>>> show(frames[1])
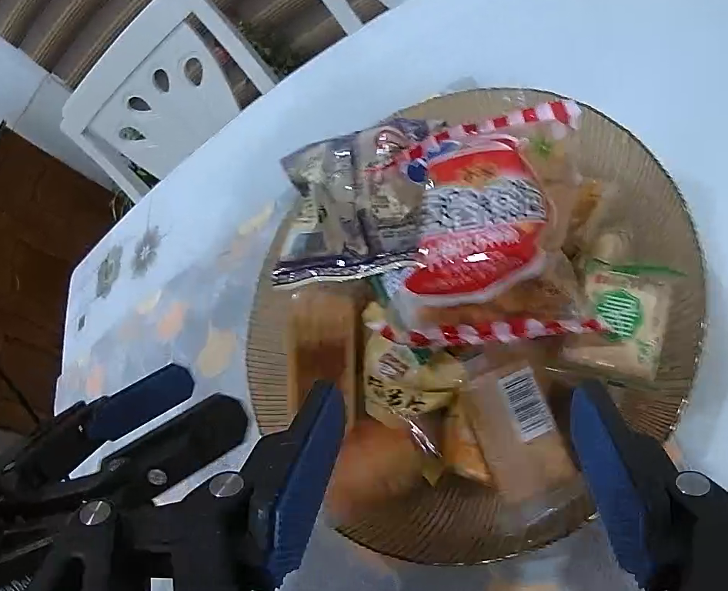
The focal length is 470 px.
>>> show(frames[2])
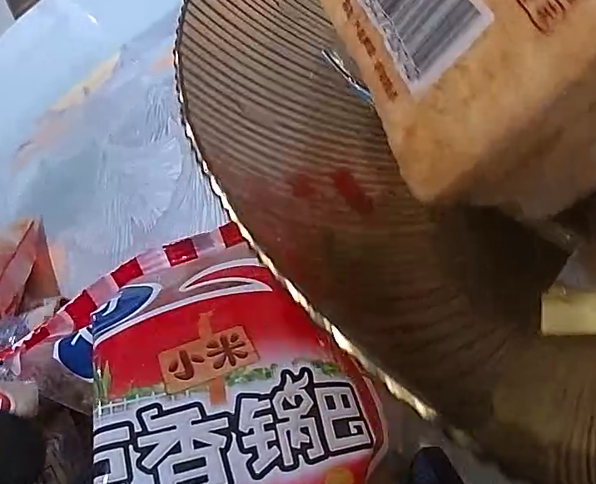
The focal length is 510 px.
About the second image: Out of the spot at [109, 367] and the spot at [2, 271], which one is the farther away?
spot at [2, 271]
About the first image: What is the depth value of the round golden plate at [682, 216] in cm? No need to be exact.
18
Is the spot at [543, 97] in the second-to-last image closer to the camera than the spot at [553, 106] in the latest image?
No
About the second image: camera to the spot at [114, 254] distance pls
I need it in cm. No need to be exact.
18
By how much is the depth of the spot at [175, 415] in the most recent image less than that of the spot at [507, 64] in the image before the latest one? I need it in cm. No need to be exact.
28
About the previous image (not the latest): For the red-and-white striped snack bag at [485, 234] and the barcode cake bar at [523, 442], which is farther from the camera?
barcode cake bar
